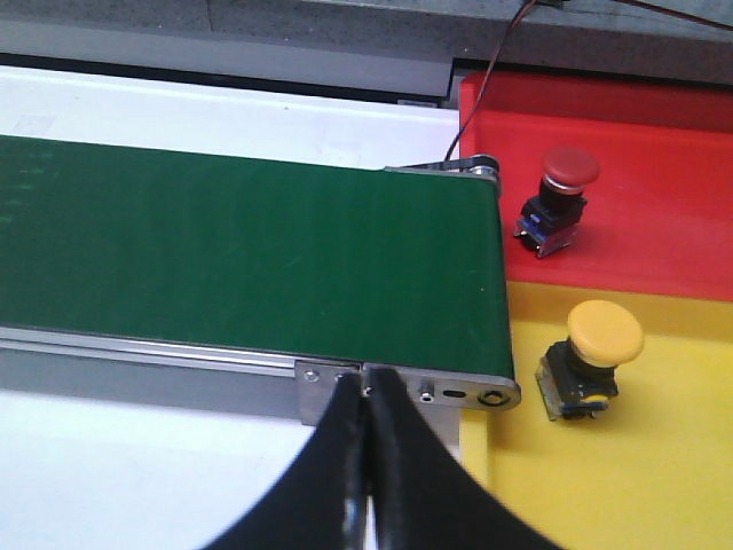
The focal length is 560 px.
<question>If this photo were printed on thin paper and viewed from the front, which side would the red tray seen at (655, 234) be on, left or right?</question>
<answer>right</answer>
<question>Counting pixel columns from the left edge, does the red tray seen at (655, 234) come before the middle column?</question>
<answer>no</answer>
